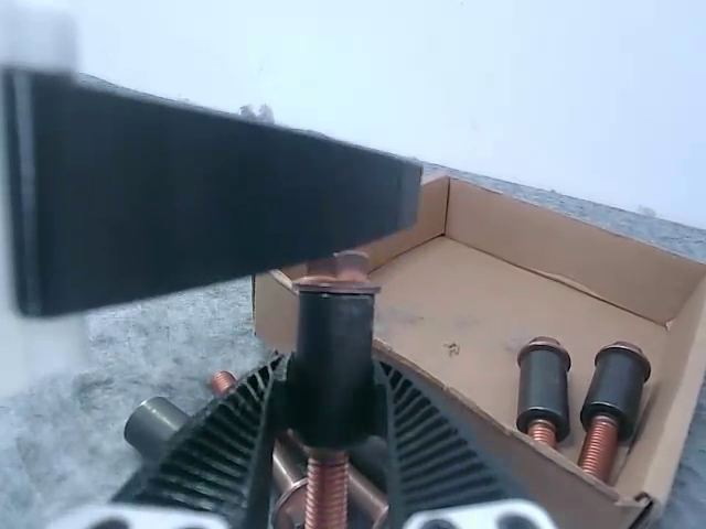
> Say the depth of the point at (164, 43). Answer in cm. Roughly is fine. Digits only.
53
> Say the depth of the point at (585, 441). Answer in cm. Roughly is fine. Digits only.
18
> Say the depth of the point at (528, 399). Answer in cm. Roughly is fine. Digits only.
19
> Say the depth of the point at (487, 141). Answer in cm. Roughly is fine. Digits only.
41
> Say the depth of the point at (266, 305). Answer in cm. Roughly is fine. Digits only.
21
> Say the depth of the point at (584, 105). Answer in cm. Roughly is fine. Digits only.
37
